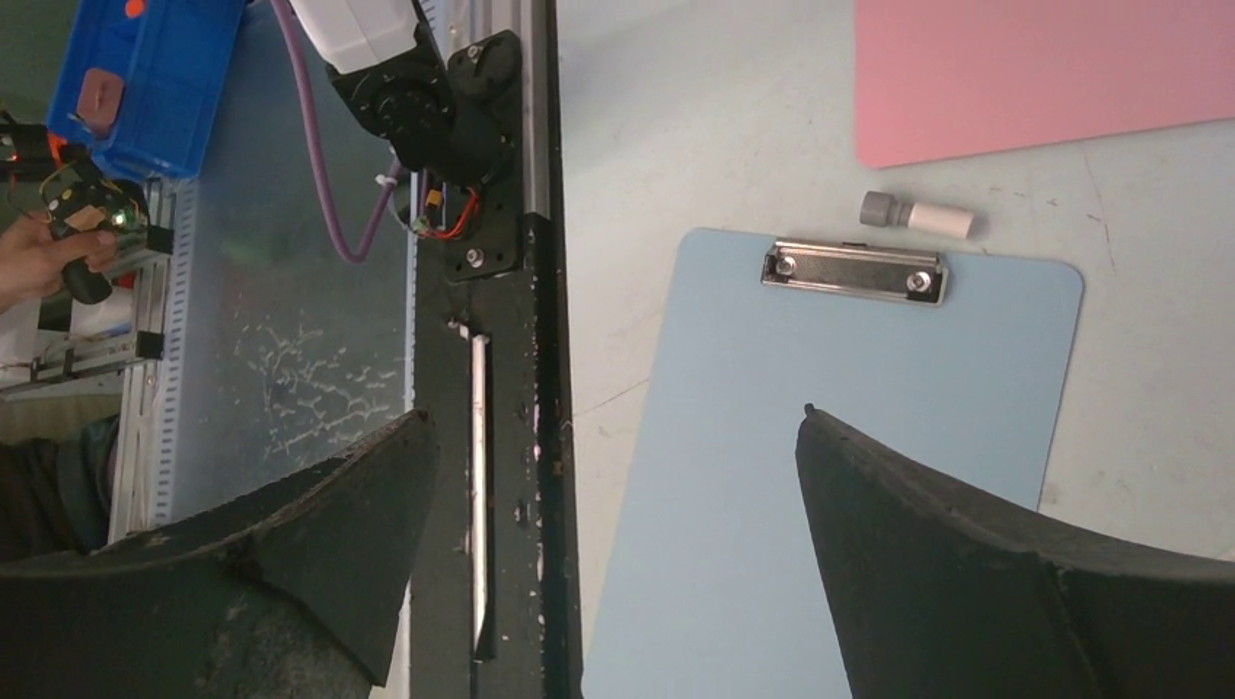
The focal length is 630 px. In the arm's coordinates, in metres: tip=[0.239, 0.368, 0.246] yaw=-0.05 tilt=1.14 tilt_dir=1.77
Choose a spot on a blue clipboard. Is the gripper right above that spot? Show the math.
Blue clipboard: pixel (941, 377)
Where the gripper would land: (811, 450)
Gap right in the picture ≈ 0.069 m
Gap up in the picture ≈ 0.037 m
Picture right, in the arm's axes = (cos(yaw), sin(yaw)) = (cos(-0.05), sin(-0.05)) = (0.999, -0.050)
Picture up, in the arm's axes = (-sin(yaw), cos(yaw)) = (0.050, 0.999)
Move = gap right × picture right + gap up × picture up = 0.069 × (0.999, -0.050) + 0.037 × (0.050, 0.999) = (0.071, 0.034) m
New position = tip + move = (0.239, 0.368) + (0.071, 0.034) = (0.310, 0.402) m
Length of the move = √(0.071² + 0.034²) = 0.079 m
Lined up (within 0.02 m)? 0.079 ≥ 0.02, so no
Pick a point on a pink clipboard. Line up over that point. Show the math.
Pink clipboard: pixel (1001, 73)
Where the gripper would land: (811, 450)
Gap right in the picture ≈ 0.112 m
Gap up in the picture ≈ 0.198 m
Picture right, in the arm's axes = (cos(yaw), sin(yaw)) = (cos(-0.05), sin(-0.05)) = (0.999, -0.050)
Picture up, in the arm's axes = (-sin(yaw), cos(yaw)) = (0.050, 0.999)
Move = gap right × picture right + gap up × picture up = 0.112 × (0.999, -0.050) + 0.198 × (0.050, 0.999) = (0.122, 0.192) m
New position = tip + move = (0.239, 0.368) + (0.122, 0.192) = (0.361, 0.560) m
Length of the move = √(0.122² + 0.192²) = 0.227 m
Lined up before the move (within 0.02 m)? 0.227 ≥ 0.02, so no
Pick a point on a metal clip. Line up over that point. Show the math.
Metal clip: pixel (851, 268)
Where the gripper would land: (811, 450)
Gap right in the picture ≈ 0.029 m
Gap up in the picture ≈ 0.101 m
Picture right, in the arm's axes = (cos(yaw), sin(yaw)) = (cos(-0.05), sin(-0.05)) = (0.999, -0.050)
Picture up, in the arm's axes = (-sin(yaw), cos(yaw)) = (0.050, 0.999)
Move = gap right × picture right + gap up × picture up = 0.029 × (0.999, -0.050) + 0.101 × (0.050, 0.999) = (0.034, 0.099) m
New position = tip + move = (0.239, 0.368) + (0.034, 0.099) = (0.273, 0.467) m
Length of the move = √(0.034² + 0.099²) = 0.105 m
Lined up before the move (within 0.02 m)? 0.105 ≥ 0.02, so no
